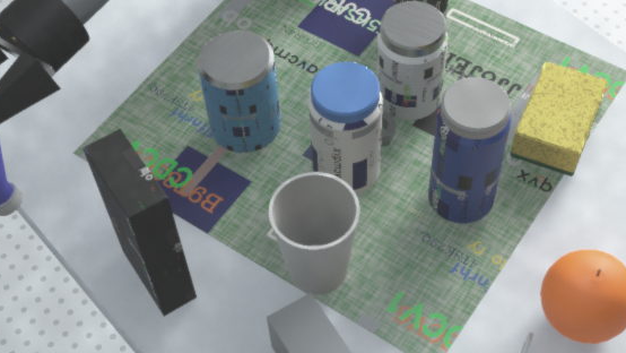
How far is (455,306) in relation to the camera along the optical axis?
909 mm

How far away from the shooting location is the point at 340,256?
2.821ft

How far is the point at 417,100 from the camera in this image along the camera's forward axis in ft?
3.276

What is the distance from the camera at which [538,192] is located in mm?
976

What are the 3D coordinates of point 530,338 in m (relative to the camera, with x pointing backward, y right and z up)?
(-0.885, 0.195, -0.146)

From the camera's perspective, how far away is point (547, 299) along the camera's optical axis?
0.856 metres

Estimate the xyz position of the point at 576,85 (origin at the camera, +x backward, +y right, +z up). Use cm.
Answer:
(-99.9, 26.6, 9.2)

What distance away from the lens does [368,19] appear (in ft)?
3.655

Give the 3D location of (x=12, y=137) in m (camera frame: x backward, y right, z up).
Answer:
(-1.040, -0.316, 0.041)

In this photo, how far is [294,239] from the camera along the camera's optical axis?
92.4cm

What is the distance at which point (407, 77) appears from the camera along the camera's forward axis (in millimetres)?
970

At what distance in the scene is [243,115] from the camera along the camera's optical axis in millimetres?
961
